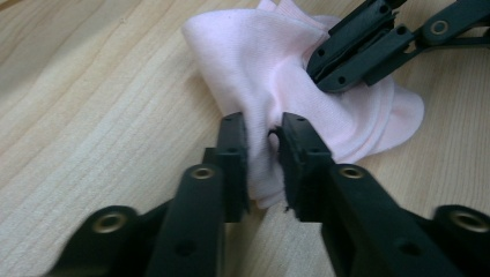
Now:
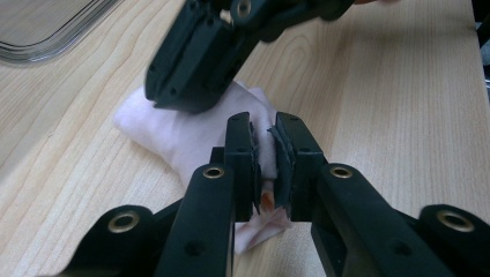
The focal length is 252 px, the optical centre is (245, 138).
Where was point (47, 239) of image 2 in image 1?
[118, 121]
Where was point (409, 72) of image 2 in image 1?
[469, 72]
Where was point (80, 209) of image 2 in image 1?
[152, 102]
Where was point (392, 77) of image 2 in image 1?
[453, 72]
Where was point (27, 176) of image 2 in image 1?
[96, 55]
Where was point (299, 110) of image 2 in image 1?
hidden
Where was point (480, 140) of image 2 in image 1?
out of view
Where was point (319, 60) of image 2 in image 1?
hidden
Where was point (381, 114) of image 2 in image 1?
[441, 101]
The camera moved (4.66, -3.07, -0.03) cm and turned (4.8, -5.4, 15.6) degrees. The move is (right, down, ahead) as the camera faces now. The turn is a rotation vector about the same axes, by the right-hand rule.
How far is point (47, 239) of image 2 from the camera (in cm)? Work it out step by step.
Same point in image 1: (118, 121)
Lens distortion: small
With the camera's turn undone = (118, 121) rotated by (-4.8, 5.4, -15.6) degrees = (149, 172)
Shift in x = 149 - 47 = 102 px
Pixels from centre = 149 - 245 = -96 px
Depth = (focal length × move right - pixels from centre × move ahead) / shift = (252 × 4.66 - (-96) × (-0.03)) / 102 = (1174.32 - 2.88) / 102 = 1171.44 / 102 = 11.5 cm
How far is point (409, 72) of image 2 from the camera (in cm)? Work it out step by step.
Same point in image 1: (469, 72)
Lens distortion: small
With the camera's turn undone = (469, 72) rotated by (-4.8, 5.4, -15.6) degrees = (482, 25)
Shift in x = 482 - 409 = 73 px
Pixels from centre = 482 - 245 = 237 px
Depth = (focal length × move right - pixels from centre × move ahead) / shift = (252 × 4.66 - 237 × (-0.03)) / 73 = (1174.32 - (-7.11)) / 73 = 1181.43 / 73 = 16.2 cm
